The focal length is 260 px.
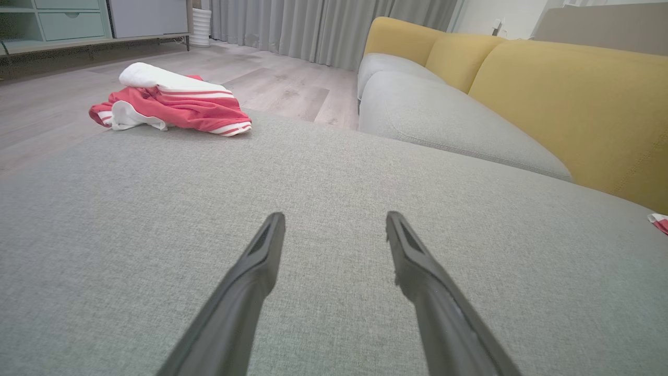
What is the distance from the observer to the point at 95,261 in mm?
171

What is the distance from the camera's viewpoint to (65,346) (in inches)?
5.27

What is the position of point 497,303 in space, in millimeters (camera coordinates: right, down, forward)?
(133, 85, 203)

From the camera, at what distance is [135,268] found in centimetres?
17.3

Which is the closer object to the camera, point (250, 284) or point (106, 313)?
point (250, 284)

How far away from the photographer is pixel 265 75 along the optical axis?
7.472 ft

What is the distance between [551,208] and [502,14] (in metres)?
2.368

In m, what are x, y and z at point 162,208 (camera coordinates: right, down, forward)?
(-0.148, 0.008, 0.217)

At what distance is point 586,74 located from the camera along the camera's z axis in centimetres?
76.3

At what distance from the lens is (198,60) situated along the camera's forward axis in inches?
89.05

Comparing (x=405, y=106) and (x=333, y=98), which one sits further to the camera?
(x=333, y=98)

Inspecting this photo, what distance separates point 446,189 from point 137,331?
33.0 cm

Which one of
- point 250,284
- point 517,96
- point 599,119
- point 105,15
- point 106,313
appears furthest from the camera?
point 105,15

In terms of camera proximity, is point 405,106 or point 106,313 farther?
point 405,106

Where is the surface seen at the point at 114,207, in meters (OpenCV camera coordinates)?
(-0.185, 0.007, 0.209)

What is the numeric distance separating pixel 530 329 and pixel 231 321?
0.231 meters

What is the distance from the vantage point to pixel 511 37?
1.742m

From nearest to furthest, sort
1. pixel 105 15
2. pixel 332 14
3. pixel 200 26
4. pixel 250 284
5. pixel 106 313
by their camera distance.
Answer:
pixel 250 284 < pixel 106 313 < pixel 105 15 < pixel 200 26 < pixel 332 14

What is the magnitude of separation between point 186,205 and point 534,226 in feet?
1.227

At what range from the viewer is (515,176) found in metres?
0.418

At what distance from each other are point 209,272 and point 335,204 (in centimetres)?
12.9

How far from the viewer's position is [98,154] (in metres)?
0.270

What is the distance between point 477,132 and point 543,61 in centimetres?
62.0
